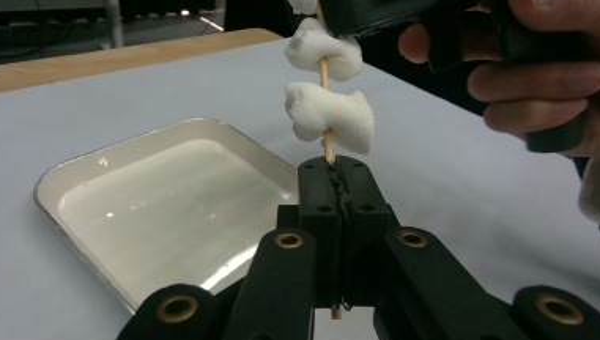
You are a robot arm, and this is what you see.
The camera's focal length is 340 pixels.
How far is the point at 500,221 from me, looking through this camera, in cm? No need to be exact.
31 cm
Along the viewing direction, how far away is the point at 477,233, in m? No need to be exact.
0.29 m
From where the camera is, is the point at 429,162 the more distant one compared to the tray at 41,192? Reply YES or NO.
YES
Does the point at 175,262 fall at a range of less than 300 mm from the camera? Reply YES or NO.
YES
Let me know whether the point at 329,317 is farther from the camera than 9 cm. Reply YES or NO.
YES
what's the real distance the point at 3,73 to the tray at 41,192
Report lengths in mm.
240 mm
